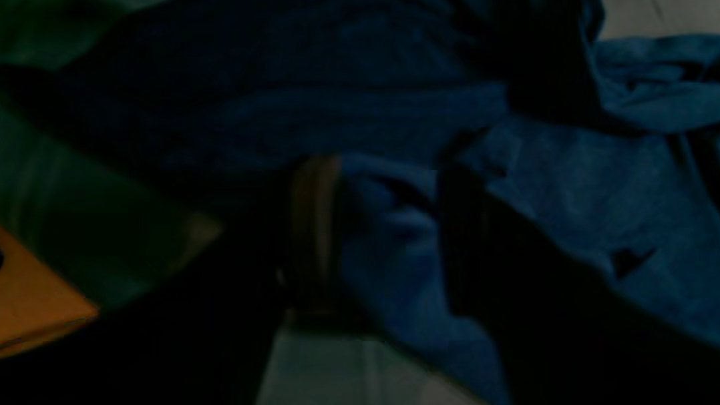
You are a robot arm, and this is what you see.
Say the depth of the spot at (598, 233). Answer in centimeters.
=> 22.4 cm
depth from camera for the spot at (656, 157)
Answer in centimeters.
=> 24.0 cm
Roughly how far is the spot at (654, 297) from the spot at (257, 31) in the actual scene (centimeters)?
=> 31.5 cm
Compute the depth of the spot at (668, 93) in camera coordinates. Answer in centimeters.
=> 23.7 cm
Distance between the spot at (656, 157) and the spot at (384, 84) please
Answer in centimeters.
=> 19.7 cm
